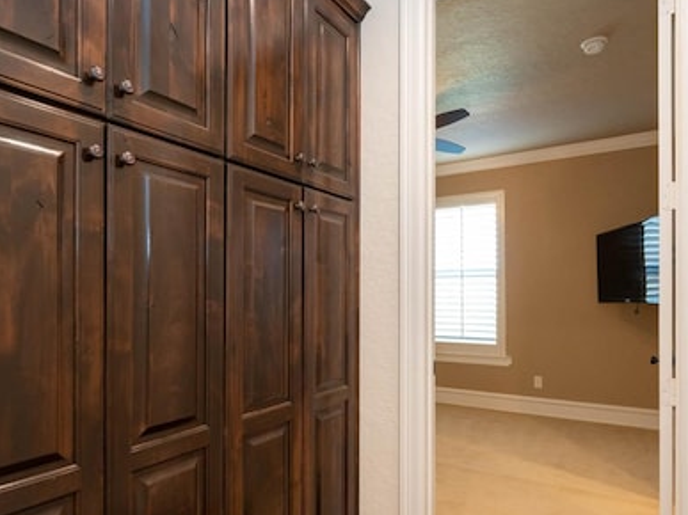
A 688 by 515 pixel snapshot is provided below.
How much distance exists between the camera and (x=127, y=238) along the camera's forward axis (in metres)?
1.15

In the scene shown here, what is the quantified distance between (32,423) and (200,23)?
3.49ft

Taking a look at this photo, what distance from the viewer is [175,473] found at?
4.02 feet

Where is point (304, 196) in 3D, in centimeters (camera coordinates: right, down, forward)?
(-14, -21, 174)

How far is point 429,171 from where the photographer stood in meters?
1.99

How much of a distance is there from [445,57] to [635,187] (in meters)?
2.53

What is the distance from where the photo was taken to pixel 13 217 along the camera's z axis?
0.96m

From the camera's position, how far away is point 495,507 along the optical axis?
8.97 ft

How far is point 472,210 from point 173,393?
4591 mm

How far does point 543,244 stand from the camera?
4.92m

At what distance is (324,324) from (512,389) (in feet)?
12.6

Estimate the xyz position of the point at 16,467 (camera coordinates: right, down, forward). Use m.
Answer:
(-0.64, 0.41, 0.94)

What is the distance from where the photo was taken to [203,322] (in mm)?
1329

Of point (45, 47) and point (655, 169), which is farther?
point (655, 169)

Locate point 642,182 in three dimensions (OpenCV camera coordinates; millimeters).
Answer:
(2716, -675, 4449)

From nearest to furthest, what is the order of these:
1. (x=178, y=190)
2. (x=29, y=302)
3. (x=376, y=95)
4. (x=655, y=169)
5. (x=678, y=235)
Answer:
(x=29, y=302) < (x=178, y=190) < (x=678, y=235) < (x=376, y=95) < (x=655, y=169)

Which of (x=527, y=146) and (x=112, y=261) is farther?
(x=527, y=146)

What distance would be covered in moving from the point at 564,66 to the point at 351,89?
1.84 metres

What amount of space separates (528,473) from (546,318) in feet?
6.50

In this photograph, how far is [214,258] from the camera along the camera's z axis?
4.47 feet

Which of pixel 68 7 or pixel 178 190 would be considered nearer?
pixel 68 7

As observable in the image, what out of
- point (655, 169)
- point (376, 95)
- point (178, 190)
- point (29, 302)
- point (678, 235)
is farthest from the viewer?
point (655, 169)

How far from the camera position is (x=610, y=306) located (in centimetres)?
456
